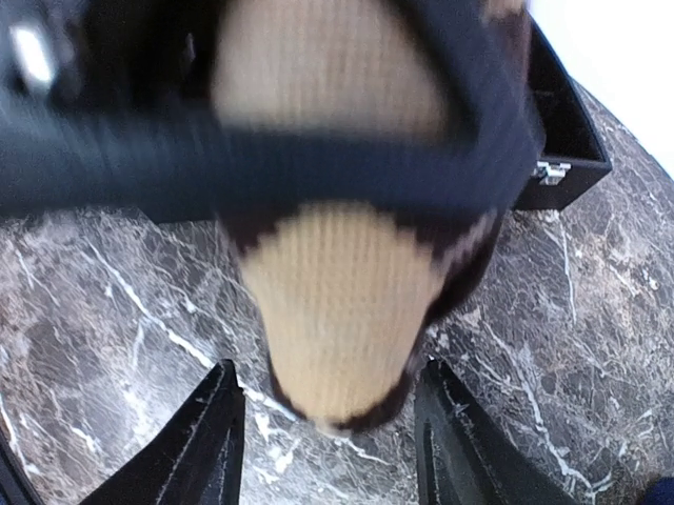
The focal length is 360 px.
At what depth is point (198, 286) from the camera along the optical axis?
9.73 inches

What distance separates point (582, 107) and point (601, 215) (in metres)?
0.11

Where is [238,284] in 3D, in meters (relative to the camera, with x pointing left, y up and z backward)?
(0.062, -0.022, -0.248)

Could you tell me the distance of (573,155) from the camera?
0.800 feet

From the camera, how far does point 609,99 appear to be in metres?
0.33

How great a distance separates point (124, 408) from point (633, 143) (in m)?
0.58

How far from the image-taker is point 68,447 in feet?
0.66

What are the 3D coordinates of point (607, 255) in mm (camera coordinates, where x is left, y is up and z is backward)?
(-260, -2, -265)

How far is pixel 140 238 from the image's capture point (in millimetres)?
257

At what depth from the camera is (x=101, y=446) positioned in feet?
0.67

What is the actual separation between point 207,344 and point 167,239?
0.09 meters

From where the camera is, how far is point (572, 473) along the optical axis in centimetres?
20.3

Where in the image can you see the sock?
[337,306]

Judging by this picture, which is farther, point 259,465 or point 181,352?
point 181,352

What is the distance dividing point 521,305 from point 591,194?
0.498ft

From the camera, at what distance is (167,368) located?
8.92 inches

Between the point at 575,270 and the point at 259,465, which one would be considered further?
the point at 575,270

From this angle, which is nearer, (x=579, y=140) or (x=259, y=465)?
(x=259, y=465)
